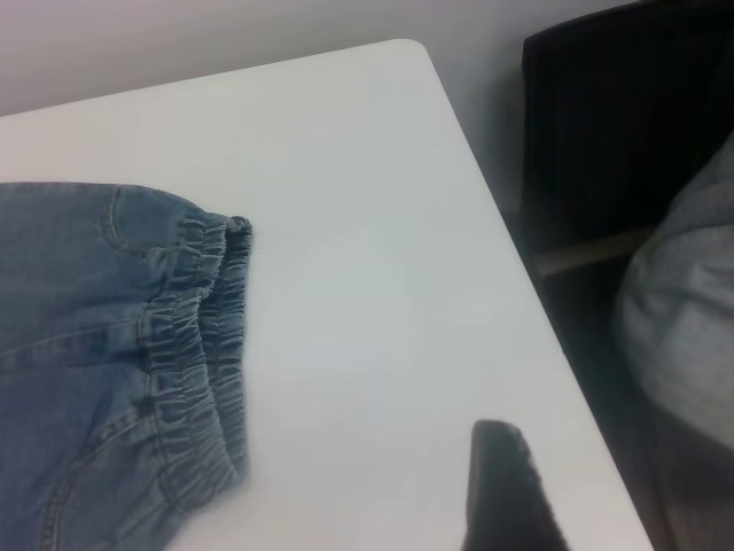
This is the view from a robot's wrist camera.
Of point (367, 397) and point (226, 94), which sits deeper in the scene? Tell me briefly.
Answer:
point (226, 94)
From the camera, how far is the waistband seen at (201, 343)? Tell me briefly.
Answer:
About 0.477m from the camera.
What's farther from the viewpoint: point (297, 332) or point (82, 144)? Answer in a sentence.
Answer:
I'd go with point (82, 144).
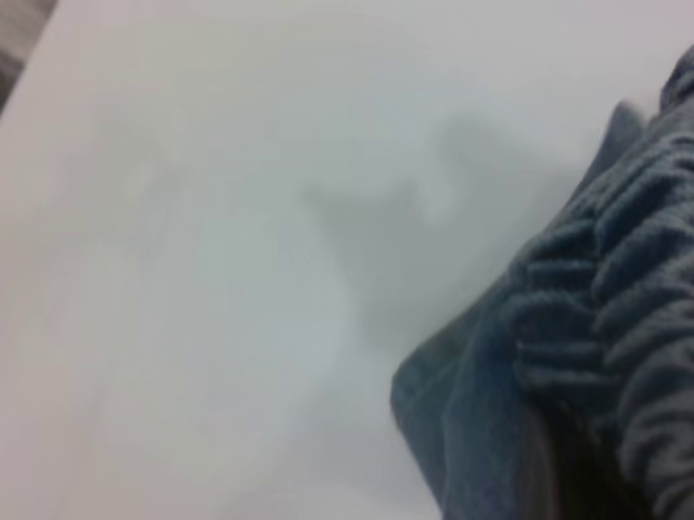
Of point (398, 109) and point (449, 268), which sits deeper in the scene? Tell me briefly.
Answer:
point (398, 109)
From the camera, how far is point (283, 432)? Tell me briefly.
Answer:
About 0.333m from the camera.
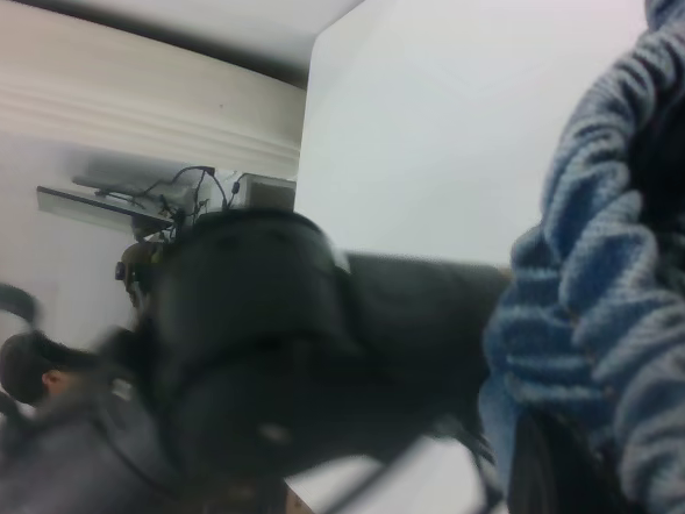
Of point (370, 140) and point (512, 234), which sits deeper in the scene? Tell me briefly.
Answer:
point (370, 140)
From the camera, how far is point (549, 54)? Tell me briefly.
Answer:
About 0.483m from the camera.
